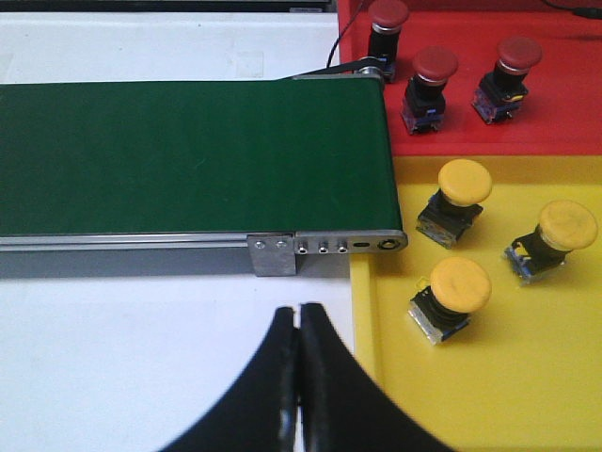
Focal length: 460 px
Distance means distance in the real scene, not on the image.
**Question:** What's the length of the vector from the point at (483, 125) to the point at (257, 125)? Round it.
**Answer:** 23 cm

**Question:** What's the length of the vector from the point at (331, 377) to the point at (579, 217)? Round it.
**Answer:** 31 cm

**Question:** What's the length of the vector from the point at (481, 291) to the point at (456, 248)? Round it.
**Answer:** 10 cm

**Question:** Tell me by how much the point at (257, 125) is farther from the camera than the point at (230, 432). Round it.
**Answer:** 31 cm

**Question:** Looking at this photo, would you say the point at (456, 248) is nearer to the camera than the point at (331, 377)? Yes or no?
**Answer:** no

